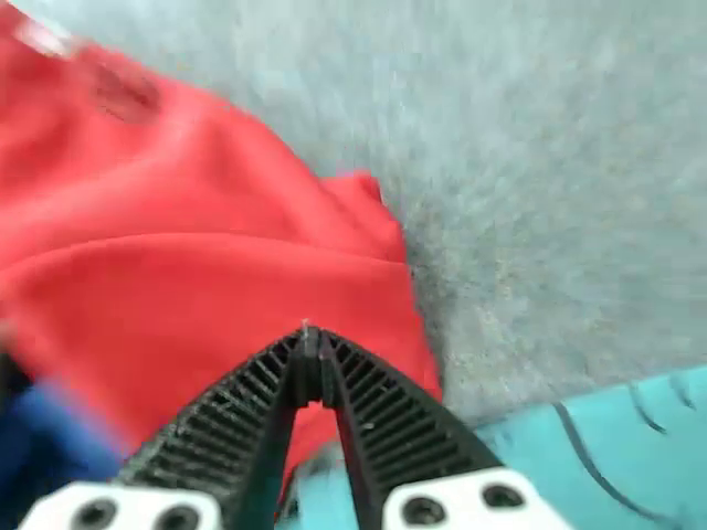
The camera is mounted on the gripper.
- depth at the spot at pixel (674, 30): 0.212 m.
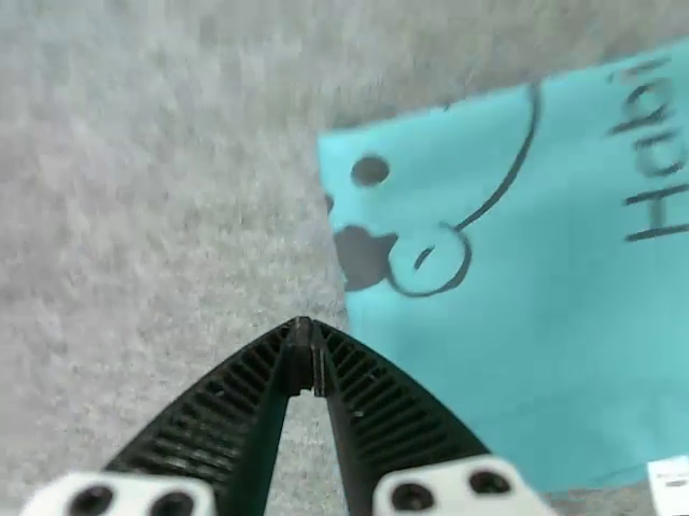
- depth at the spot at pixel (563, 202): 0.179 m.
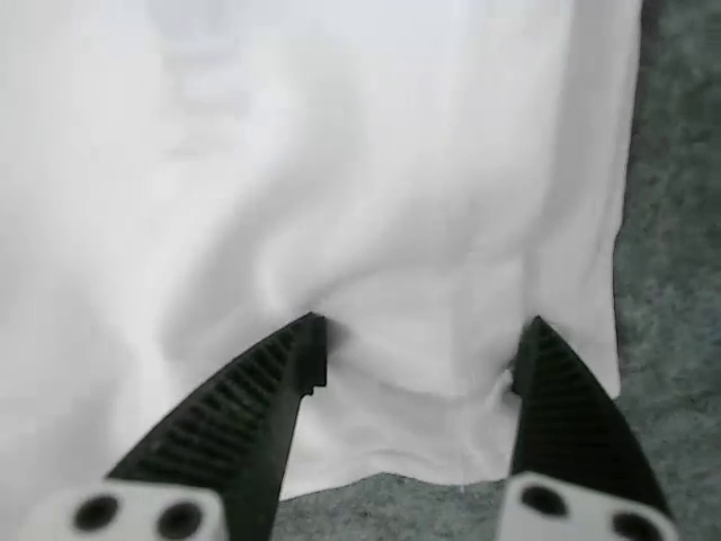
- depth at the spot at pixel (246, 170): 0.131 m.
